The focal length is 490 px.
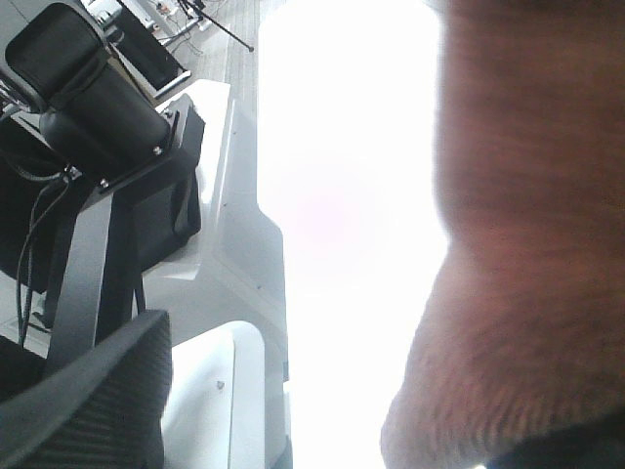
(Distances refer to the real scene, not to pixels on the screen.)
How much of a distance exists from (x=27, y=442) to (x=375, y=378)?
0.130 metres

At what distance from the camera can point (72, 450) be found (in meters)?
0.072

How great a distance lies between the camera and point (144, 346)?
0.100m

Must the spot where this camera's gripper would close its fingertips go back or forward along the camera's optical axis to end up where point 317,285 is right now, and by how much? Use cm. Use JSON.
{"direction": "forward", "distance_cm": 8.5}

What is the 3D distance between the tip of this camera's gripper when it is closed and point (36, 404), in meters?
0.062

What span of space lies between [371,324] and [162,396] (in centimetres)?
9.3

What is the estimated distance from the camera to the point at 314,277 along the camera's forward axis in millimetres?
208

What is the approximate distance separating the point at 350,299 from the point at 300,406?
0.147ft

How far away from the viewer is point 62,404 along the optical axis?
0.076 m

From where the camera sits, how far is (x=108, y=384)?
0.086m

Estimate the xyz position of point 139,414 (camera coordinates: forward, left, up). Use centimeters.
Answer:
(9.9, 3.5, -4.0)

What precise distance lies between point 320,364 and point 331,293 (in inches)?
1.12

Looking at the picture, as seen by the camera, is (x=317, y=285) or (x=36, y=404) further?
(x=317, y=285)

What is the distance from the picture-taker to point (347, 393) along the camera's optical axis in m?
0.179

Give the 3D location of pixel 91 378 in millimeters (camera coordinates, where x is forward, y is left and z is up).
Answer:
(84, 38, -27)

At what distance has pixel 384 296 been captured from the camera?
188 millimetres

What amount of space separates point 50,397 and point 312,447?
120 mm

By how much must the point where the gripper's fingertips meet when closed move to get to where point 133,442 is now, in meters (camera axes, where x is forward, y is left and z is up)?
(-0.023, 0.036, -0.013)

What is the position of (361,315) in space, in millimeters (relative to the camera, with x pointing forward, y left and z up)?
(190, -19, -38)

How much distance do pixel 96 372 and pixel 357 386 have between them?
11.3 centimetres

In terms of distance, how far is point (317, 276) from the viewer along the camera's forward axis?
0.208 meters

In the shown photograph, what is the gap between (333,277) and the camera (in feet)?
0.668
